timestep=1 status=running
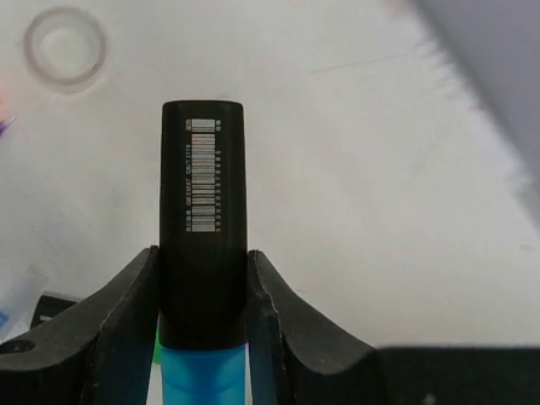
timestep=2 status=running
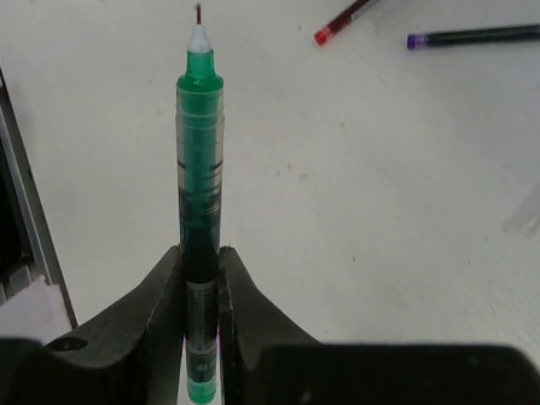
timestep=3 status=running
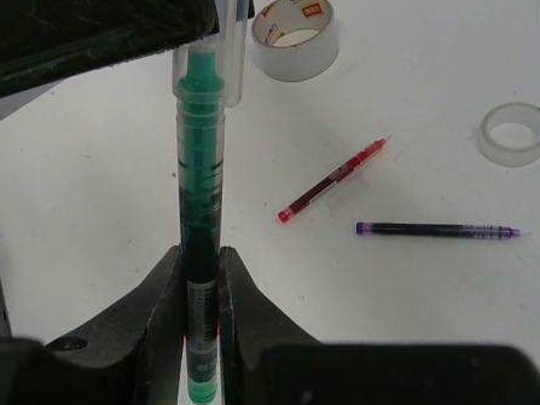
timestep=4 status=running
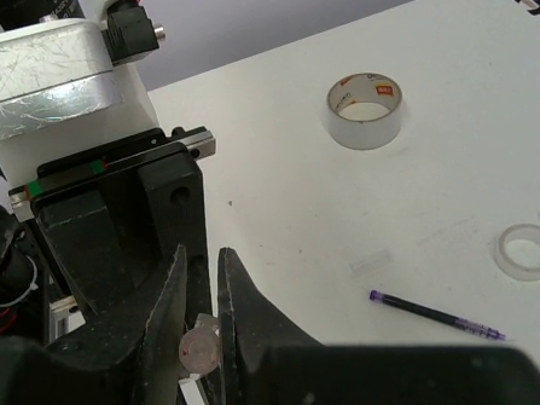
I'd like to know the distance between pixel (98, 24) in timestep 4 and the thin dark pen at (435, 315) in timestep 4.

~0.398m

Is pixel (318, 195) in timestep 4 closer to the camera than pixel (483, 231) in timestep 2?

no

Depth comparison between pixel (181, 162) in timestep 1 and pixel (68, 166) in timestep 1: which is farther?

pixel (68, 166) in timestep 1

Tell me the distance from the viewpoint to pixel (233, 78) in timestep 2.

~0.378m

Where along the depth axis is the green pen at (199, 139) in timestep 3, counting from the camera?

~0.095m

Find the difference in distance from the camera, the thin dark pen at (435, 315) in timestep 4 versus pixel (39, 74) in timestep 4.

~0.324m

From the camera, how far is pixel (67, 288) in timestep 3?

~0.433m

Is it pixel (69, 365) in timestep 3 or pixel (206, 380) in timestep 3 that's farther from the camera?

pixel (206, 380) in timestep 3

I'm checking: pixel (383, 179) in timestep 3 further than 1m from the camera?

no

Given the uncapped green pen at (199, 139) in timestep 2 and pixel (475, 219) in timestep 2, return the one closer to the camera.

the uncapped green pen at (199, 139) in timestep 2

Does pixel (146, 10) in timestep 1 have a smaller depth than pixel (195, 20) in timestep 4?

yes

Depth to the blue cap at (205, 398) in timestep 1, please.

~0.132m

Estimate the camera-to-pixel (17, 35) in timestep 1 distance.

~0.293m

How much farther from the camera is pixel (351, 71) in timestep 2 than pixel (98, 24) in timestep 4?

0.220m

